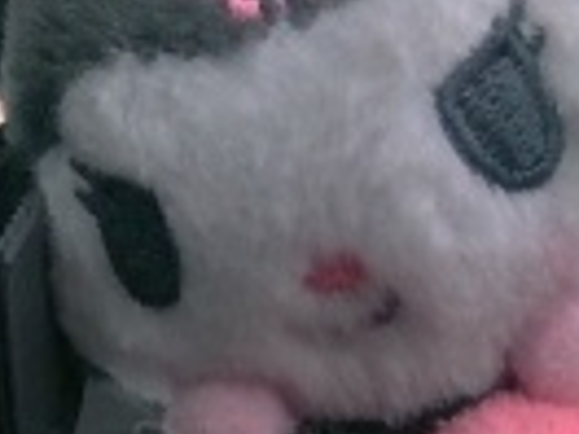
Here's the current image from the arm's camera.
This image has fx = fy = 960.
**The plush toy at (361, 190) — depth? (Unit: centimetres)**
7.2 cm

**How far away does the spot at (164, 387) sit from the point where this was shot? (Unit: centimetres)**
8.3 cm

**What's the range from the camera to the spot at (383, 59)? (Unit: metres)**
0.072 m

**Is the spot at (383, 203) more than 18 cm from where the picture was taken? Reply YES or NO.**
NO

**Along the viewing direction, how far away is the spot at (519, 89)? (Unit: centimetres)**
7.3 cm

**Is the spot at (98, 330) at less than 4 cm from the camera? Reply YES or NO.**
NO

